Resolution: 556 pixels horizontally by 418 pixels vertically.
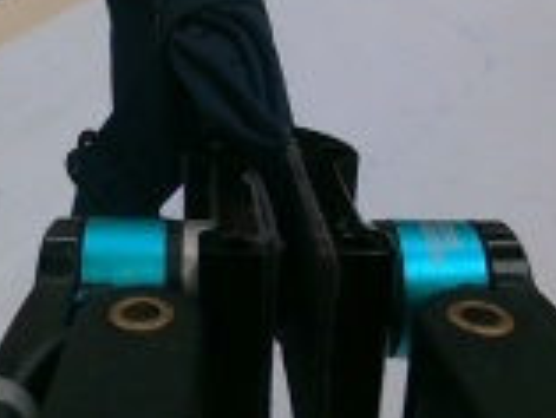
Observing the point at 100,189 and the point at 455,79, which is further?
the point at 455,79

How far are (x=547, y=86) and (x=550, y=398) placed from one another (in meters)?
0.341

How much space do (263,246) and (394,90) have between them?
0.305 m

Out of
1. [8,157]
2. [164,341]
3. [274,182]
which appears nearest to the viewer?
[164,341]

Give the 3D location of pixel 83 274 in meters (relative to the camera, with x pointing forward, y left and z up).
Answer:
(0.083, 0.022, -0.007)

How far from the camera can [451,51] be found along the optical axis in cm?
39.8

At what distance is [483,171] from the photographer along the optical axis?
343mm

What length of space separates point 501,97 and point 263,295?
1.038ft

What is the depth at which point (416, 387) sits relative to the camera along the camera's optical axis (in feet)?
0.256

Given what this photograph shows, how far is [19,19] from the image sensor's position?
1.434ft

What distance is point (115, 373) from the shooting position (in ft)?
0.208

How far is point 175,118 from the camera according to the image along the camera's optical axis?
0.115 meters

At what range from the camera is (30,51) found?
39.3 centimetres

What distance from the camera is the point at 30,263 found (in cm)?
30.1

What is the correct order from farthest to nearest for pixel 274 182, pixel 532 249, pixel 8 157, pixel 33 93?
pixel 33 93 > pixel 8 157 > pixel 532 249 > pixel 274 182

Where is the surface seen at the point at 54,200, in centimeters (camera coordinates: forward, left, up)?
(32.4, 9.7, 0.4)

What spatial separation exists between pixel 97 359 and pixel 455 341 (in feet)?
0.104

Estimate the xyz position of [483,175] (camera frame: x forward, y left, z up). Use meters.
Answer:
(0.341, -0.086, 0.015)

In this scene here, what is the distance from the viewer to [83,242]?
3.34 inches

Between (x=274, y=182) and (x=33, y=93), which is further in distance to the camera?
(x=33, y=93)

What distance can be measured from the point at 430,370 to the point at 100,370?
3.0cm

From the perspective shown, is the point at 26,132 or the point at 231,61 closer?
the point at 231,61

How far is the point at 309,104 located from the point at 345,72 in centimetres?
3.0
